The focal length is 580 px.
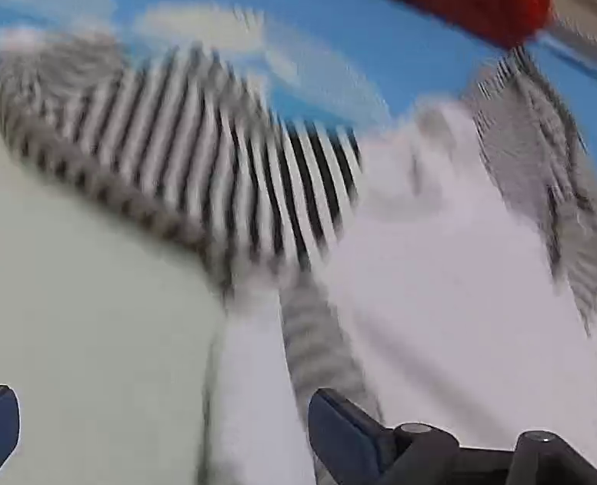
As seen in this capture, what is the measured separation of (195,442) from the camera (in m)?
0.270

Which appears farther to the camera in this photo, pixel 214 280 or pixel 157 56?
pixel 157 56

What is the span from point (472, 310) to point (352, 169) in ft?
0.464

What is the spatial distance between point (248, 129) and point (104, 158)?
0.397ft

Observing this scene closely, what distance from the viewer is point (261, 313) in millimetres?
331

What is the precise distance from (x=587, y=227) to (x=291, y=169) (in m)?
0.292

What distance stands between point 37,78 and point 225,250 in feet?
0.635

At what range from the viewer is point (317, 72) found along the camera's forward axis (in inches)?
23.17

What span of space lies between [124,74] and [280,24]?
28.8 centimetres

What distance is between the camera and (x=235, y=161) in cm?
39.4

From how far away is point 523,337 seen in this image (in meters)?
0.372

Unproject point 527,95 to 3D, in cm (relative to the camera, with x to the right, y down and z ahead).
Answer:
(31.1, -19.0, 70.1)

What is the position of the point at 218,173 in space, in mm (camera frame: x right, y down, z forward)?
(-53, -46, 377)

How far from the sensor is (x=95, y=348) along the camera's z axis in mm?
284

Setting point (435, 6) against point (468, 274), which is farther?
point (435, 6)

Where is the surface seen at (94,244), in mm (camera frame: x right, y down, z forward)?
(-123, 1, 330)

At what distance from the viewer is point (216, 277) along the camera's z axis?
0.346 meters

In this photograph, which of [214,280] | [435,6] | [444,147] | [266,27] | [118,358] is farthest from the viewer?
[435,6]

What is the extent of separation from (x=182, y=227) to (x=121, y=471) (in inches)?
6.14

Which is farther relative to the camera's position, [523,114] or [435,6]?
[435,6]

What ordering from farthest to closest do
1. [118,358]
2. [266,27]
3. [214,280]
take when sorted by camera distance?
[266,27] > [214,280] > [118,358]

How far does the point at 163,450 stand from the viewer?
10.24 inches

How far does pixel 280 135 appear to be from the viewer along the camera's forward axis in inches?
17.48
